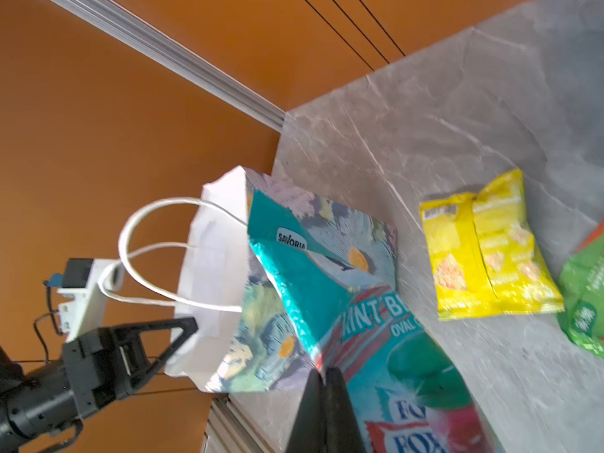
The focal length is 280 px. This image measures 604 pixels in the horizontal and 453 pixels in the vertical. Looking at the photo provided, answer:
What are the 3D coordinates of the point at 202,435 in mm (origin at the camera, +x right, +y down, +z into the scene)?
(-248, 496, 754)

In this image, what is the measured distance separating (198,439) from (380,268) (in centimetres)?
68.8

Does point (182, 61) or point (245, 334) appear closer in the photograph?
point (245, 334)

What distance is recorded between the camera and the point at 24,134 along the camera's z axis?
1.789 feet

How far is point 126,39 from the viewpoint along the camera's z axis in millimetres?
620

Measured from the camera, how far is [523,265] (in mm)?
275

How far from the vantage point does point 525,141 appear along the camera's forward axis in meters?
0.32

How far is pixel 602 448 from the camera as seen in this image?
225mm

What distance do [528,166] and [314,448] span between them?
15.15 inches

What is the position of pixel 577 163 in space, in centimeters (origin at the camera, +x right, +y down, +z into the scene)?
(29.6, -6.3, 27.9)

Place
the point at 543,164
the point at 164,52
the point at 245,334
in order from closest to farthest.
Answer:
the point at 245,334, the point at 543,164, the point at 164,52

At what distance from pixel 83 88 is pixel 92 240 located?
278mm

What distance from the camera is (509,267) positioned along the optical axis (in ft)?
0.93

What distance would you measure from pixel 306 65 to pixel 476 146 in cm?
39.9

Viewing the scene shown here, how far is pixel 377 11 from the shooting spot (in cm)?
44.1

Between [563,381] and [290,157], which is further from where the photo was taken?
[290,157]

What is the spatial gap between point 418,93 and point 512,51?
0.14 m

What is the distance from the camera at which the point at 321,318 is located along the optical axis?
10.0 cm

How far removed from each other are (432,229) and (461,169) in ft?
0.31

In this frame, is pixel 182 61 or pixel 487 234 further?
pixel 182 61

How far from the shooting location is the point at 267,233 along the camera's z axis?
11.6cm

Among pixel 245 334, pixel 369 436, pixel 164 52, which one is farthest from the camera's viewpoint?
pixel 164 52

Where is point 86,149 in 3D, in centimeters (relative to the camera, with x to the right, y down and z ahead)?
(-42.1, -14.3, 59.6)
